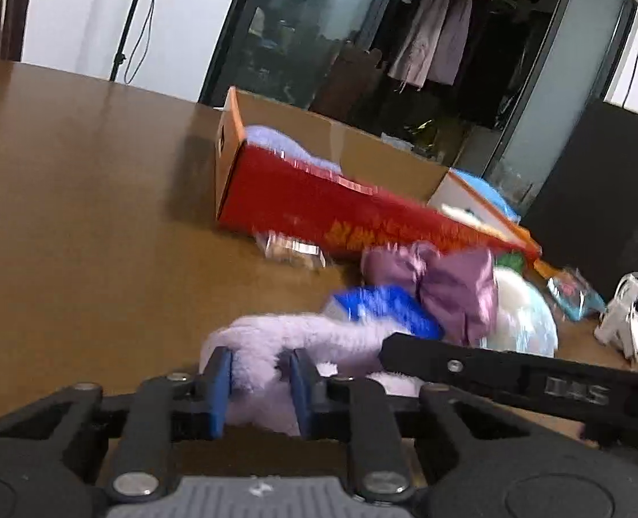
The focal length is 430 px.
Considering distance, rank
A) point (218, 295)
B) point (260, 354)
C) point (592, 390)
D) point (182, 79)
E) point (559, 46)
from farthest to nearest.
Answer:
point (559, 46), point (182, 79), point (218, 295), point (592, 390), point (260, 354)

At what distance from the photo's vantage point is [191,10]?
5.077 ft

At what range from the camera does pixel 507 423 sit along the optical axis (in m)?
0.082

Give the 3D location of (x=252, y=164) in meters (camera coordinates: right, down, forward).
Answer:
(-0.046, -0.067, 0.296)

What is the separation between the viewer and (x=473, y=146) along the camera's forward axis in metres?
3.505

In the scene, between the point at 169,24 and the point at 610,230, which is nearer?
the point at 610,230

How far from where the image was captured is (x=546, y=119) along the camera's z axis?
229.5 cm

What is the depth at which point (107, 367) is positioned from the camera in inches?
6.71

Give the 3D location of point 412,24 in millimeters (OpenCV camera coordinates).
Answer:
(776, -1796, 2913)

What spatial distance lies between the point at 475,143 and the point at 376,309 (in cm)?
363.1

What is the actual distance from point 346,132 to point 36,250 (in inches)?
16.21

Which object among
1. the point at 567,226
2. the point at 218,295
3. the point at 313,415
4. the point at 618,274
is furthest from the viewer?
the point at 567,226

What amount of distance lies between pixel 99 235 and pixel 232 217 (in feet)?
0.338

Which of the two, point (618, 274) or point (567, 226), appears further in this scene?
point (567, 226)

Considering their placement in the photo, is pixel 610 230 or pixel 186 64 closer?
pixel 610 230

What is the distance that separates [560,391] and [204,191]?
314 mm

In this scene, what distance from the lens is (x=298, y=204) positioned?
1.059 feet

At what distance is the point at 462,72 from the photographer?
10.297 ft

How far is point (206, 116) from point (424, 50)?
112.78 inches

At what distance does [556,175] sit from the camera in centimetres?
72.2

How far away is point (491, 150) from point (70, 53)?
303.0 cm

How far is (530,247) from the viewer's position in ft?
1.340

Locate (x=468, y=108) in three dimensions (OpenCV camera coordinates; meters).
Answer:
(1.282, -1.247, 3.295)
